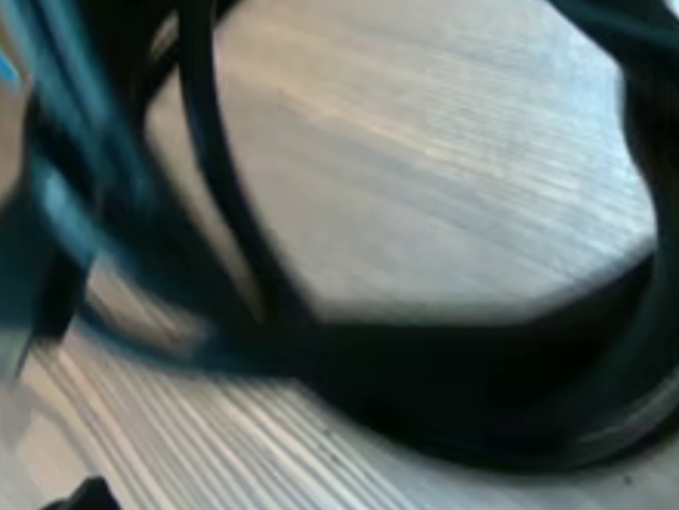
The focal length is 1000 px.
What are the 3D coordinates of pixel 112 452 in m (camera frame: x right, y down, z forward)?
(-0.122, 0.107, 0.565)

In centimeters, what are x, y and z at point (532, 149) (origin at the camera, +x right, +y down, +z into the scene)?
(7.5, -4.1, 38.2)

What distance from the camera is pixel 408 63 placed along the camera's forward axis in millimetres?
443

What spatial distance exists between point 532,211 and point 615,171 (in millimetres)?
38

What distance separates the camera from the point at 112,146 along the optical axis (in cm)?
13.2

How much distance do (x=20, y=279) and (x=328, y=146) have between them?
34.8cm

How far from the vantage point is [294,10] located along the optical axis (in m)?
0.52

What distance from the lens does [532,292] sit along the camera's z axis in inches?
14.56

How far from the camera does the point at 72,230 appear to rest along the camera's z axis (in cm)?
13.3

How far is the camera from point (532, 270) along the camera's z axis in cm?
37.1

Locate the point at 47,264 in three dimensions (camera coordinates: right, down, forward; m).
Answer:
(-0.037, 0.001, 0.134)

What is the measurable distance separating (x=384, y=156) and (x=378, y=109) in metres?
0.02

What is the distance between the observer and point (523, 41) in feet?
1.30

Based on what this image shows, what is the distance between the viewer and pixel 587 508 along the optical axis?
0.34 metres

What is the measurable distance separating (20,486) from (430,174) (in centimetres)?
36.1

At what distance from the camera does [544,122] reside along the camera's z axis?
0.38 metres
